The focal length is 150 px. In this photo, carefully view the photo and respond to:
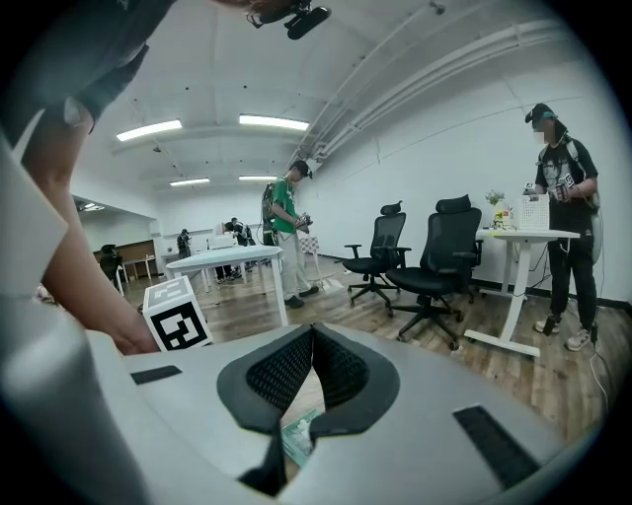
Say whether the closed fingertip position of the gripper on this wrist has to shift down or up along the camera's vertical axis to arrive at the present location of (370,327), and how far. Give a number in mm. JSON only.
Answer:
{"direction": "down", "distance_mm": 610}

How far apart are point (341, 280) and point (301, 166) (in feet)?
6.07

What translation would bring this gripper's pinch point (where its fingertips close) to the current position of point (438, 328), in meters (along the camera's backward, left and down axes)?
(-0.807, -1.027, 0.585)

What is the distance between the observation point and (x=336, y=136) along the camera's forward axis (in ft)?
8.66

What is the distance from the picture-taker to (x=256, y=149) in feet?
11.97

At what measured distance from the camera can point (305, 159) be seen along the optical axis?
145.70 inches

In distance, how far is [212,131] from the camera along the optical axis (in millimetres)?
2452

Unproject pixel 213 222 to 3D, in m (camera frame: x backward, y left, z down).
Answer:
(-4.856, 3.673, -1.046)

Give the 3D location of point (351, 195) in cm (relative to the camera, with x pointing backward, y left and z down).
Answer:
(-344.1, -91.7, -134.0)

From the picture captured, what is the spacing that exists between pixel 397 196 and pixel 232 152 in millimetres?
4438

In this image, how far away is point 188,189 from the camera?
4.29 m

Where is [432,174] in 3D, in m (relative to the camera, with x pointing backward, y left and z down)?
(-1.733, -1.775, -1.149)

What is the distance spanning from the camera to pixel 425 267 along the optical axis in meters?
1.20

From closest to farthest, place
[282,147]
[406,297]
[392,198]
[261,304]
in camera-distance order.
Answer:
[406,297], [261,304], [392,198], [282,147]

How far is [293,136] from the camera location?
3.23 m

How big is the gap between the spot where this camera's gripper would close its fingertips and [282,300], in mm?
1181

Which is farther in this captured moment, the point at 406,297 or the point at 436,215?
the point at 406,297

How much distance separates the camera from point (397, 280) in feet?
3.24

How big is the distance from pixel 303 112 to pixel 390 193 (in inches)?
103.56

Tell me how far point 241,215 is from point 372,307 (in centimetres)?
542.7

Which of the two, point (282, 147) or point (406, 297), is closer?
point (406, 297)

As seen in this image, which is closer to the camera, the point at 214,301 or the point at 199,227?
the point at 214,301

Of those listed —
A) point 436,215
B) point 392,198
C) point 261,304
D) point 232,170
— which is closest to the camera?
point 436,215

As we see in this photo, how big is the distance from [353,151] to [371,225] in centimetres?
185.0

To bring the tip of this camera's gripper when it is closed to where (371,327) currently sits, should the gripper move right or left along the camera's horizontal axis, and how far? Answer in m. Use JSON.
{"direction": "right", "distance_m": 0.507}

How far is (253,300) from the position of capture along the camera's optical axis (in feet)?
6.60

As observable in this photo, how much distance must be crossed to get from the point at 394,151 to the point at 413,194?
90.1cm
